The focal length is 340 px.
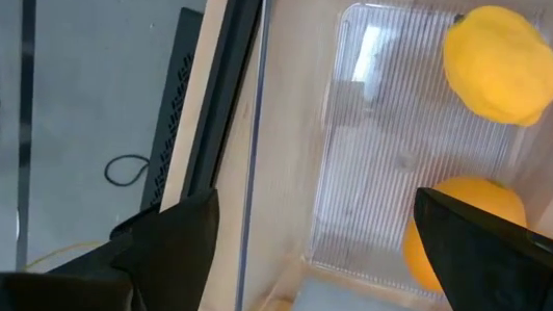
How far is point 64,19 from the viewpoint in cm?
135.5

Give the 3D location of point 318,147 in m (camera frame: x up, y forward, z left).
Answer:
(0.006, 0.253, -0.032)

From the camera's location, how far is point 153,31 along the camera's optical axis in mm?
1237

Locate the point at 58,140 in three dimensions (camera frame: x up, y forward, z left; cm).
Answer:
(6.6, 153.4, 98.2)

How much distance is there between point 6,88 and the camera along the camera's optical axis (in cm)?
155.7

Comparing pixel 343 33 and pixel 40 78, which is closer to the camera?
pixel 343 33

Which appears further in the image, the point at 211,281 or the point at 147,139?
the point at 147,139

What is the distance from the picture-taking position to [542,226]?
8.52 inches

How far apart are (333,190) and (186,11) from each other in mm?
420

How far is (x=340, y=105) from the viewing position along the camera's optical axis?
24.0 cm

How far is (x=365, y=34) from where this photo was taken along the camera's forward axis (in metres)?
0.22

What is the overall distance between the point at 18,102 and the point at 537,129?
1.92 metres

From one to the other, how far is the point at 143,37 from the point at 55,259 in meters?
1.26

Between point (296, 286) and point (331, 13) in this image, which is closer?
point (331, 13)

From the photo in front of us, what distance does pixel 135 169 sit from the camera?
142.2 centimetres

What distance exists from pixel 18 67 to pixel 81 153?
47.6 centimetres

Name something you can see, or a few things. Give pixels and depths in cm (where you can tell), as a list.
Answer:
- clear basket (367, 134)
- yellow lemon (500, 66): 16.1 cm
- orange (491, 198): 17.7 cm

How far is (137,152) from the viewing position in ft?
4.58
